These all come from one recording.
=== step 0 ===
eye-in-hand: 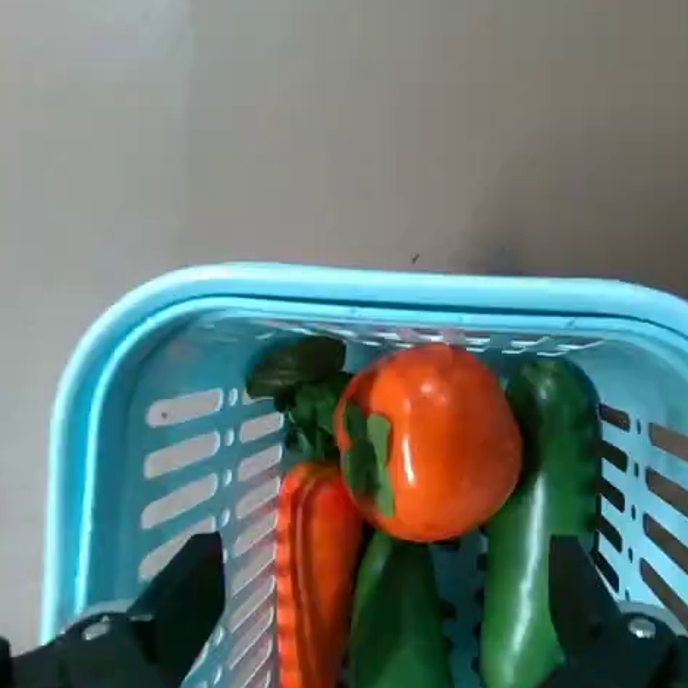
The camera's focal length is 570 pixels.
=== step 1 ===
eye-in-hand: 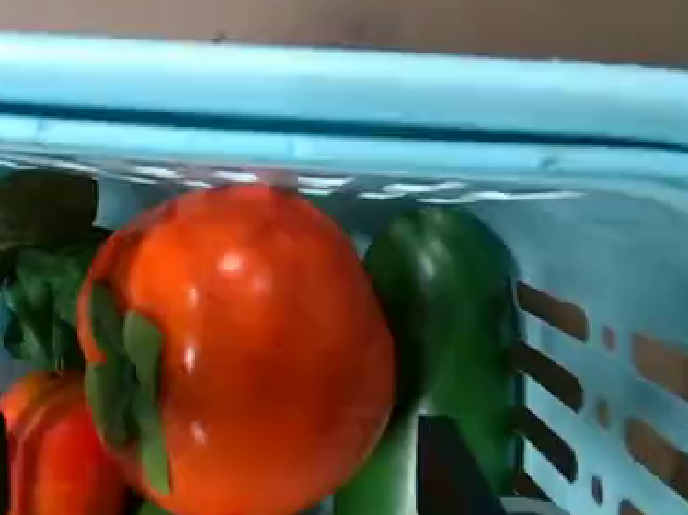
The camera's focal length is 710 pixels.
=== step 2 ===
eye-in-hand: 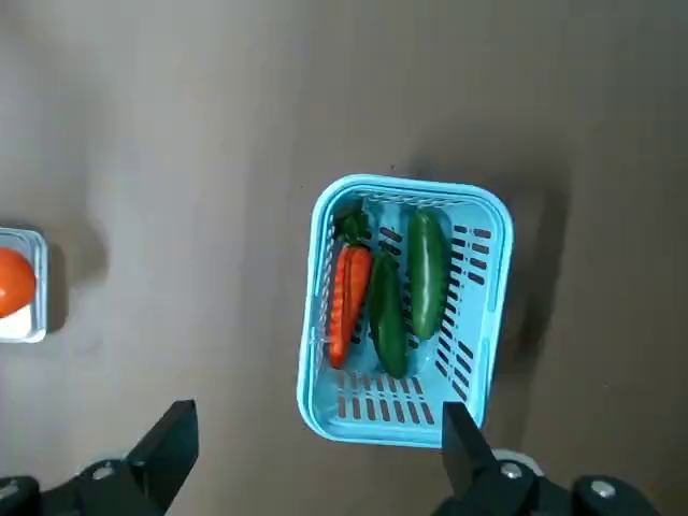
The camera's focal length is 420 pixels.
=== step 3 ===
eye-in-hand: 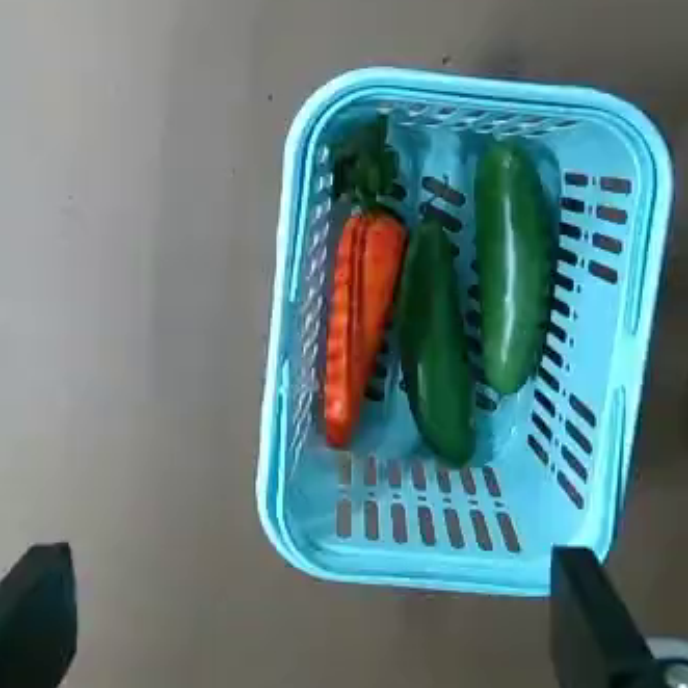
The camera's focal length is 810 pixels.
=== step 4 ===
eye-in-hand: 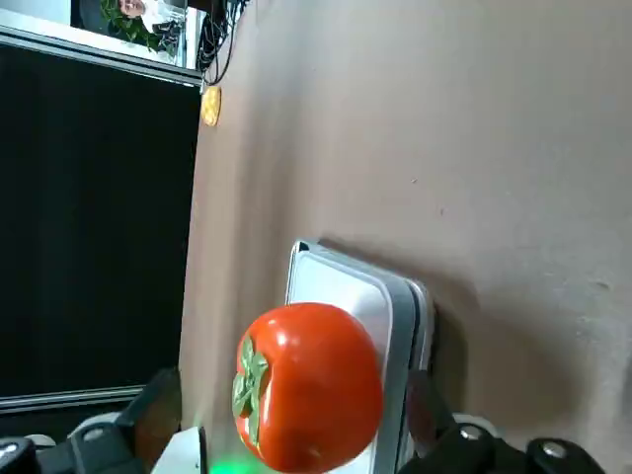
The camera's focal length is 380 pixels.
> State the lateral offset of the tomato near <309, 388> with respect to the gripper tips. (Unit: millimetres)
right 5
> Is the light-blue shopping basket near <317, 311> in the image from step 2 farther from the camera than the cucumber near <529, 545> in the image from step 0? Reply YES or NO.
YES.
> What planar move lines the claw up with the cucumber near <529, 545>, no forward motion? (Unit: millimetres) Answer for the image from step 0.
right 57; down 48
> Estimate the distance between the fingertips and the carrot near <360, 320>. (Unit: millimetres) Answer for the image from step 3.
380
